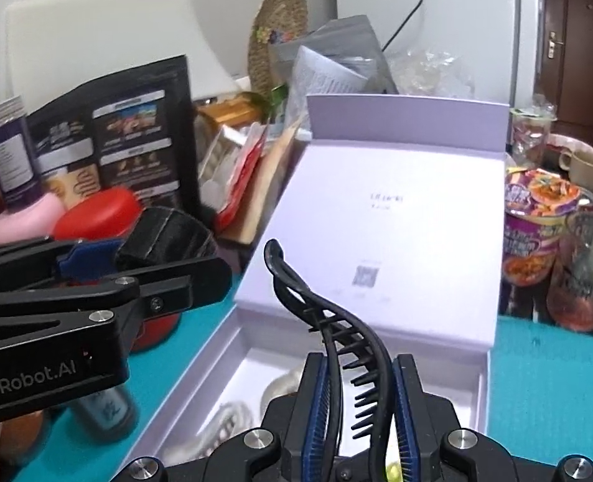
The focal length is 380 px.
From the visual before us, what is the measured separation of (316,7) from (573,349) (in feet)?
3.272

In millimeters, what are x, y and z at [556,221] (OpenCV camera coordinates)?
(268, -24, 334)

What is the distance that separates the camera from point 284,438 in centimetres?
7.6

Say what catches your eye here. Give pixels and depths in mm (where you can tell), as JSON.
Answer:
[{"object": "comb", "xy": [169, 231], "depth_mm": 147}, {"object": "noodle cup", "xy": [537, 225], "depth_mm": 339}, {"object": "black toothed hair clip", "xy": [343, 355]}]

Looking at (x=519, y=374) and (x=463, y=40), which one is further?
(x=463, y=40)

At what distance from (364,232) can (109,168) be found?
289 millimetres

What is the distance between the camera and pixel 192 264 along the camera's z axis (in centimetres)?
13.9

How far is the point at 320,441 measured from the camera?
8.1 centimetres

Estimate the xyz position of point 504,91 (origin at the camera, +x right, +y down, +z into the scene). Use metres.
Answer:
(0.479, -0.369, 0.769)

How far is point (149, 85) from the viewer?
0.375m

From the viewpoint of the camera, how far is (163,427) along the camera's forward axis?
9.91 inches

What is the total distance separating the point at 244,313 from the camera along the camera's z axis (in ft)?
1.108

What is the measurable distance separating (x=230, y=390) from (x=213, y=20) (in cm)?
64.4

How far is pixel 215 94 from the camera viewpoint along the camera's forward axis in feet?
1.817

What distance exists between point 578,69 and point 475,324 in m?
3.682

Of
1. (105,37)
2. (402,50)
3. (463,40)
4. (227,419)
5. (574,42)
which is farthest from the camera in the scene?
(574,42)

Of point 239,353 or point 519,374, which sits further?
point 239,353

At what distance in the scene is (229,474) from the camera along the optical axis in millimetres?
63
